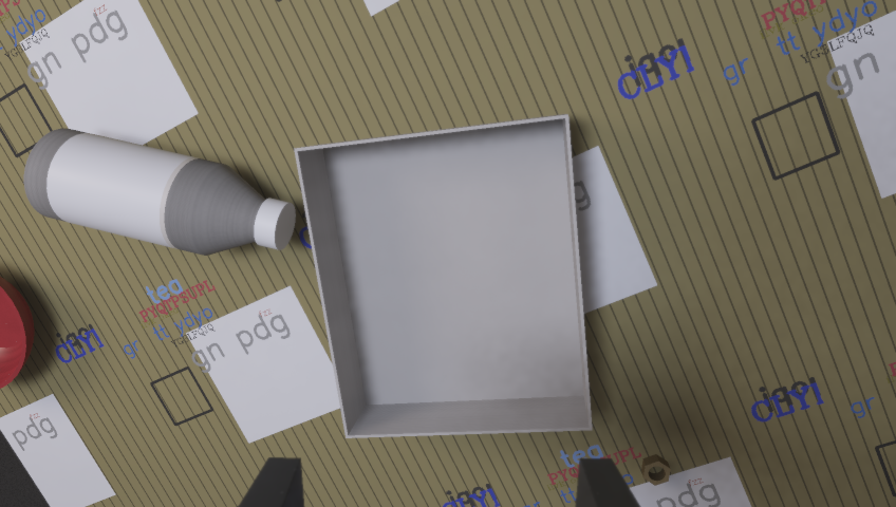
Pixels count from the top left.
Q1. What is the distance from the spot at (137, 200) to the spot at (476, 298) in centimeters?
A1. 21.1 centimetres

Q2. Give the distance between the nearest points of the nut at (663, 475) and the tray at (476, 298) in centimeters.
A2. 5.8 centimetres

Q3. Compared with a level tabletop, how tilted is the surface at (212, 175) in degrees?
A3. 66°

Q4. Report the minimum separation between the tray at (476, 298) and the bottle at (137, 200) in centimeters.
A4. 1.5 centimetres

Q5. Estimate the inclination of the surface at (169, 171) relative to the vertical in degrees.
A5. 41°

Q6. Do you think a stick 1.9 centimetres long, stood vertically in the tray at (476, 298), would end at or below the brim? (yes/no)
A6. Yes

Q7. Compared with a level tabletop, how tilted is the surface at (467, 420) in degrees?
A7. 90°

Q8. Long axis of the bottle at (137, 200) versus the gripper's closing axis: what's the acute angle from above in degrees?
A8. 11°

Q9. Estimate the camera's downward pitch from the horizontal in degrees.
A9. 74°

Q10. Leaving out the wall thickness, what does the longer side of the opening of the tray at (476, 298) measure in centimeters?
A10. 18.0 centimetres

